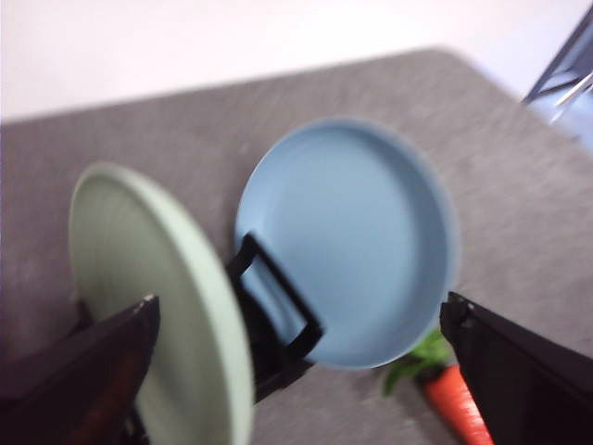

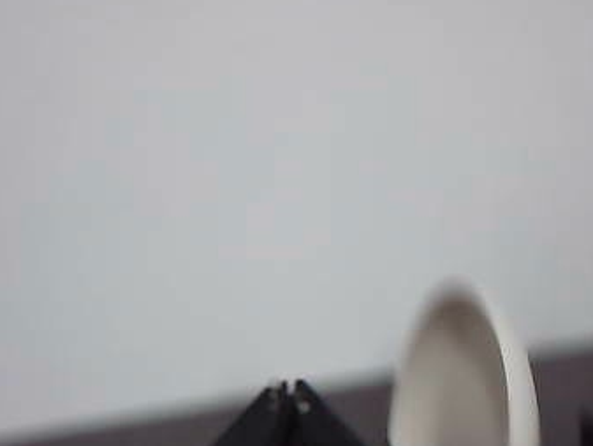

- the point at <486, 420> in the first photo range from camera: 8.8 centimetres
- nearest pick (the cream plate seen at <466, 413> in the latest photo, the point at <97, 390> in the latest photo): the cream plate seen at <466, 413> in the latest photo
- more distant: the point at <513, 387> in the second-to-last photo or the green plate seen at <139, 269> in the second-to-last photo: the green plate seen at <139, 269> in the second-to-last photo
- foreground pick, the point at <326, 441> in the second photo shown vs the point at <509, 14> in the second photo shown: the point at <326, 441> in the second photo shown
